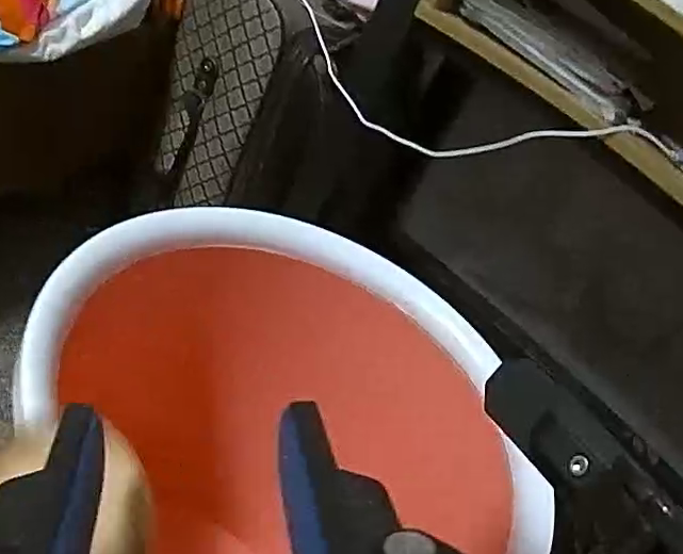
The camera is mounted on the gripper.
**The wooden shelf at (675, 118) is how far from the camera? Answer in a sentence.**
The depth of the wooden shelf at (675, 118) is 0.68 meters.

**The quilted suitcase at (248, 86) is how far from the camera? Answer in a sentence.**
The depth of the quilted suitcase at (248, 86) is 0.79 meters.

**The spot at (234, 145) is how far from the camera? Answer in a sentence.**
The depth of the spot at (234, 145) is 0.82 meters.

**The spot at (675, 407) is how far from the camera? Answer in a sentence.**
The depth of the spot at (675, 407) is 0.99 meters.

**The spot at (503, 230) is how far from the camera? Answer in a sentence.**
The depth of the spot at (503, 230) is 1.07 meters.

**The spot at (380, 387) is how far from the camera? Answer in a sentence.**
The depth of the spot at (380, 387) is 0.42 meters.

